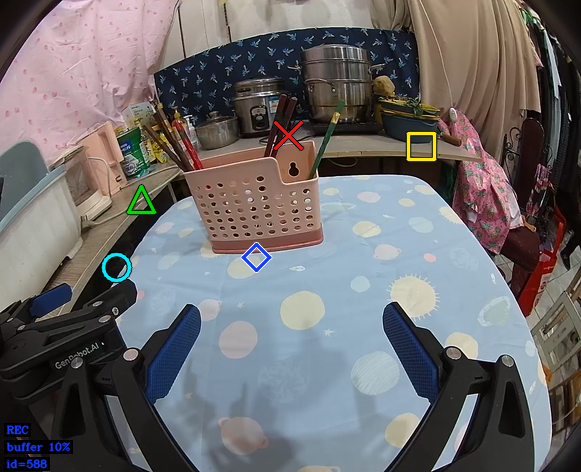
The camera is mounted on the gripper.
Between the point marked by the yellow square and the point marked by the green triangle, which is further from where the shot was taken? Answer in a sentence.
The point marked by the yellow square is more distant.

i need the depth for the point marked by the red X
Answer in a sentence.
That's 0.842 m.

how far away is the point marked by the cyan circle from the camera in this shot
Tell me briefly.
Maybe 0.488 m.

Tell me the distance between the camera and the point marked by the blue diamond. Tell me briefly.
Around 0.342 m.

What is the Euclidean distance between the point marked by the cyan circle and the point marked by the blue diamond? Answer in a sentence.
I get 0.462 m.

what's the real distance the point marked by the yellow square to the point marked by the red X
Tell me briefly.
Best guess: 0.520 m.

